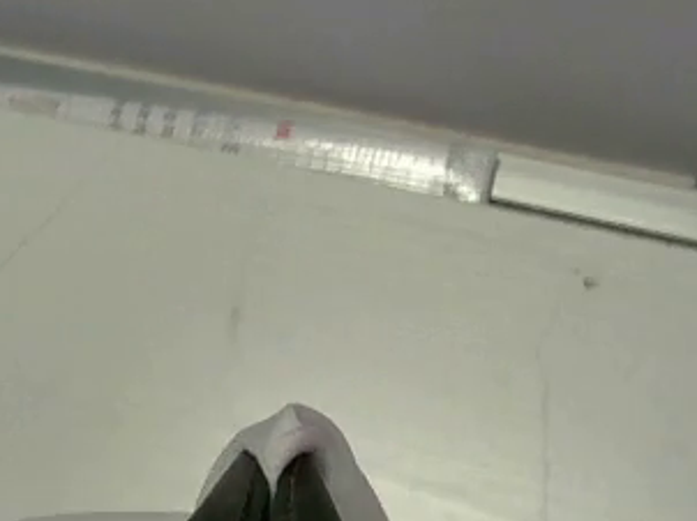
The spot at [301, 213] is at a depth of 364 millimeters.
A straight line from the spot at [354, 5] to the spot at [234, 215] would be 93 millimeters long.
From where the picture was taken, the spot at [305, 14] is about 348 millimeters away.
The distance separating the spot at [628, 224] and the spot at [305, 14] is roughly 144 millimeters.
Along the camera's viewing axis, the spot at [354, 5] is 334 millimeters out.
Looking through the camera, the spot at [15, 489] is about 334 millimeters away.
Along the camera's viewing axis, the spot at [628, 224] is 347 millimeters out.
